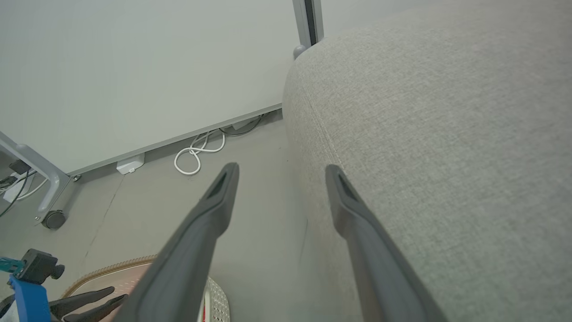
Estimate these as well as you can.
measured depth of the caster seen at (54,219):
0.697 m
direct distance the caster seen at (54,219)–the spot at (158,46):
0.681 m
less depth (the spot at (270,310) vs the spot at (203,158)):
the spot at (270,310)
estimated depth of the spot at (309,271):
0.448 m
the spot at (203,31) distance from lens:
0.554 m
camera-to-spot at (70,61) distance:
0.542 m
measured depth of the spot at (158,46):
0.561 m
camera range to the spot at (253,172):
0.671 m
